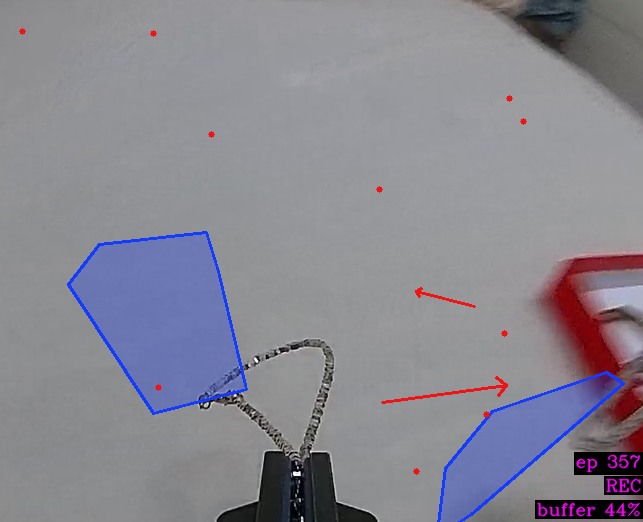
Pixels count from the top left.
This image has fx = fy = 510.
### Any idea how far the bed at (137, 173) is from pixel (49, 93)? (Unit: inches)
approx. 8.3 in

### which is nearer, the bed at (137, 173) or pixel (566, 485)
pixel (566, 485)

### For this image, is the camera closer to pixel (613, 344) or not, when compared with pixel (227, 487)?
no

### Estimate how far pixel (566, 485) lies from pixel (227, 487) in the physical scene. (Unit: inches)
approx. 7.6 in

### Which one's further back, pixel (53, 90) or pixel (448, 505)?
pixel (53, 90)

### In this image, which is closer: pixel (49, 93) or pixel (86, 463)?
pixel (86, 463)

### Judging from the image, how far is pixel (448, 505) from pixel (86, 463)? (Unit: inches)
approx. 7.3 in

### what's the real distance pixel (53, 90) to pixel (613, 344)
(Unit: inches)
approx. 22.9 in

